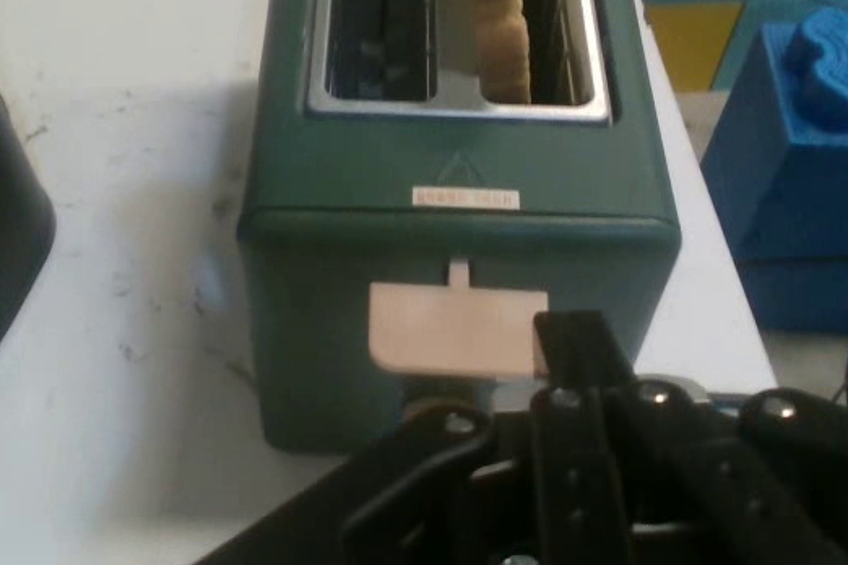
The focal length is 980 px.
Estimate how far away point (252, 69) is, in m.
0.524
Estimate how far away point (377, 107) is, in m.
0.296
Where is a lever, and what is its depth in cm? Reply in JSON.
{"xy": [458, 328], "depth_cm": 27.0}
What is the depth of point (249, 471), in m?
0.387
